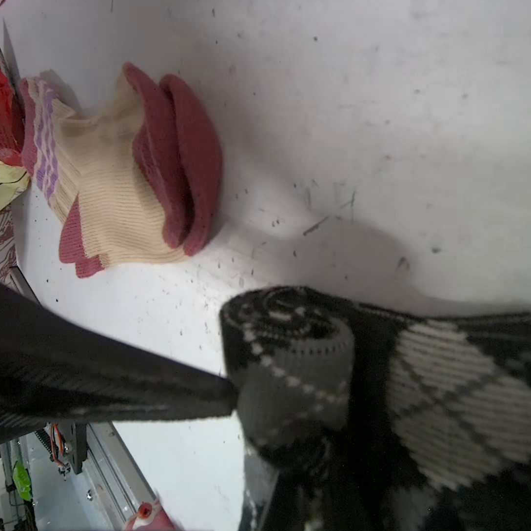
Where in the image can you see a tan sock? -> [122, 178]
